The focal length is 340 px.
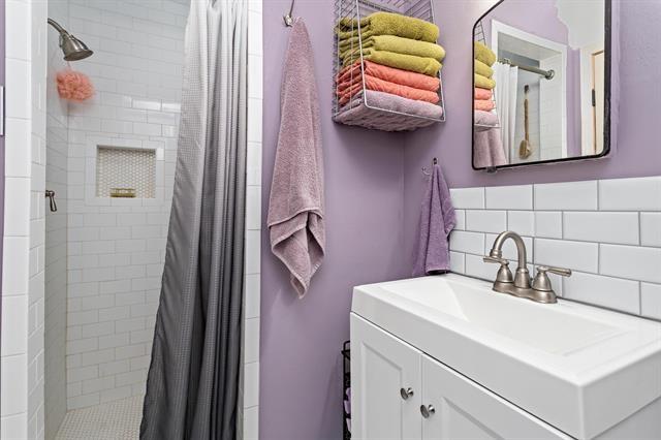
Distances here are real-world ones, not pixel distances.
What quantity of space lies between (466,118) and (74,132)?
212 cm

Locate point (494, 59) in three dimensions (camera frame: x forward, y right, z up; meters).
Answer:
(1.15, 0.56, 0.55)

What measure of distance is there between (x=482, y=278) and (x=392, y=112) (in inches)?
26.7

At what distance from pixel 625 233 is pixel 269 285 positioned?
3.64 ft

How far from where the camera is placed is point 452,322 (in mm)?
757

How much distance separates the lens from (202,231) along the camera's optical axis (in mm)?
1240

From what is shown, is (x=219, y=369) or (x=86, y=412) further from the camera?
(x=86, y=412)

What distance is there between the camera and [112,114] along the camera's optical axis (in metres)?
2.05

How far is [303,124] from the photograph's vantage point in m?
1.21

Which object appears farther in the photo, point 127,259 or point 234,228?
point 127,259

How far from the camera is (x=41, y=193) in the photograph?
1.05 m

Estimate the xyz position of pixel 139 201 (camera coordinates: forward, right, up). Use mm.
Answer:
(2152, -1223, 116)

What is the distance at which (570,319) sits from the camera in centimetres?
84

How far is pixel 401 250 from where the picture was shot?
1589 mm

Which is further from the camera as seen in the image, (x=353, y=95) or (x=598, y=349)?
(x=353, y=95)

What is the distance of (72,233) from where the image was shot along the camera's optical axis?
1968 millimetres

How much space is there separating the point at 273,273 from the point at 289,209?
30 cm

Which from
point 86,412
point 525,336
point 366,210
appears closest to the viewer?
point 525,336

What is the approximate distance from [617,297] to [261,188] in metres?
1.13

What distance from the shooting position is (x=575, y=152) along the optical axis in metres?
0.92

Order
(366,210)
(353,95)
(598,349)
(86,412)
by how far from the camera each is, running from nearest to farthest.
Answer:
(598,349) < (353,95) < (366,210) < (86,412)

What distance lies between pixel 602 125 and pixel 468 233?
537 millimetres

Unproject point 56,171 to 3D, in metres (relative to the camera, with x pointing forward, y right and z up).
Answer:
(1.72, -1.41, 0.25)
